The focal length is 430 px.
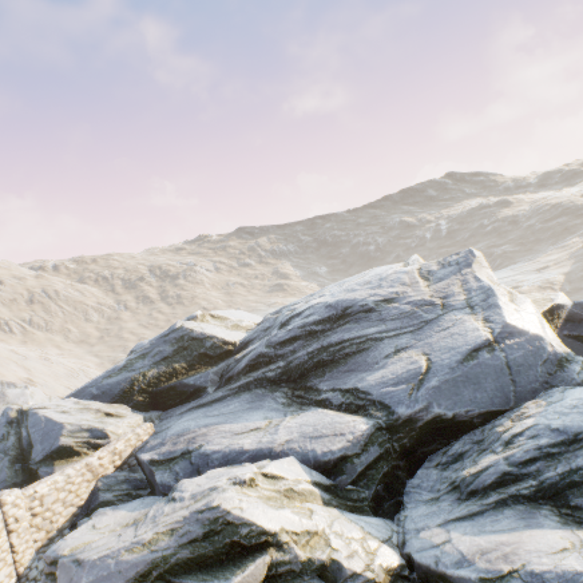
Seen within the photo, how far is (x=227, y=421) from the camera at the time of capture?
14.6 m

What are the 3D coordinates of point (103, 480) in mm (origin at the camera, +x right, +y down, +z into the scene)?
(-6591, 6671, 14578)

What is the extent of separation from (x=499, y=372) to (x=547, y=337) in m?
2.11

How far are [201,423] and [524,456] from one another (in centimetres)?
1050

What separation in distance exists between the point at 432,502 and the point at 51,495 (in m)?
11.3

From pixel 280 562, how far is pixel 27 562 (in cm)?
862

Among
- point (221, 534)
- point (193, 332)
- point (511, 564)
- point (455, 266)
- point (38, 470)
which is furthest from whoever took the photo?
point (193, 332)

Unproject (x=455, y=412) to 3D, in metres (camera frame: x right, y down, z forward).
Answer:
(4.37, 3.29, 11.63)

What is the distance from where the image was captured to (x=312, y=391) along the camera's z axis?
15.4m

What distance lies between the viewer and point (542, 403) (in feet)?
36.8

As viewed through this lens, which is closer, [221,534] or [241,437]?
[221,534]

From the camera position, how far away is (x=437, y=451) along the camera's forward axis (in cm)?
1205

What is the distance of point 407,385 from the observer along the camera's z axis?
40.8 ft

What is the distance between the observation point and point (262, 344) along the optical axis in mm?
18939

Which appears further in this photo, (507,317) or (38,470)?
(38,470)

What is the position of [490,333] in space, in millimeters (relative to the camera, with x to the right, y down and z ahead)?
(5830, 1291, 12885)

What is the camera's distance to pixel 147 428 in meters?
17.0

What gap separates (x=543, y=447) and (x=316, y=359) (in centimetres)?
848

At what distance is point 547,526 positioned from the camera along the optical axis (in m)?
8.06

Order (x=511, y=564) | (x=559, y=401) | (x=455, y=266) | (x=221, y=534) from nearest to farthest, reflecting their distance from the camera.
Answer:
(x=511, y=564), (x=221, y=534), (x=559, y=401), (x=455, y=266)

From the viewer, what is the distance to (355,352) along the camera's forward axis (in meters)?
16.0

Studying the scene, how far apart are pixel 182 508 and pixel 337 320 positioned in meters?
10.2

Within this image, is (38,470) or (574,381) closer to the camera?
(574,381)
